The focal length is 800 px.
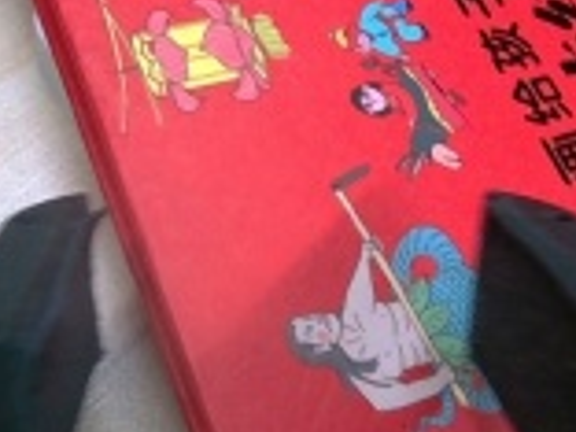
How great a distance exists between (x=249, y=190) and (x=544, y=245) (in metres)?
0.04

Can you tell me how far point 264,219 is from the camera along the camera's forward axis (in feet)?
0.36

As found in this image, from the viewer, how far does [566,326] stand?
3.18 inches

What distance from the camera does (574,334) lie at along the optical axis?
0.08m

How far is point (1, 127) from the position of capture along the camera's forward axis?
0.451 ft

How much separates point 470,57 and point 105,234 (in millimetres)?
68

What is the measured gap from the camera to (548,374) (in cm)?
8.5

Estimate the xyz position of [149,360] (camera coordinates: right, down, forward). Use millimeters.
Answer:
(-21, 22, 119)

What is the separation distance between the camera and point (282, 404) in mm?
96

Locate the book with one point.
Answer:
[537,131]

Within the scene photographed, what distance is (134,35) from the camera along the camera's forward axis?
0.12m

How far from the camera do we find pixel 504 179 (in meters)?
0.12

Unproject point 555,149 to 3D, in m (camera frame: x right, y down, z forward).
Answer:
(0.042, -0.011, 0.132)

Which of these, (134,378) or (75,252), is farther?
(134,378)

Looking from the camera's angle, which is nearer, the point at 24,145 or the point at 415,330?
the point at 415,330

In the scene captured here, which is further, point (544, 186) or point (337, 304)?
point (544, 186)

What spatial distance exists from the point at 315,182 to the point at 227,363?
0.03 m
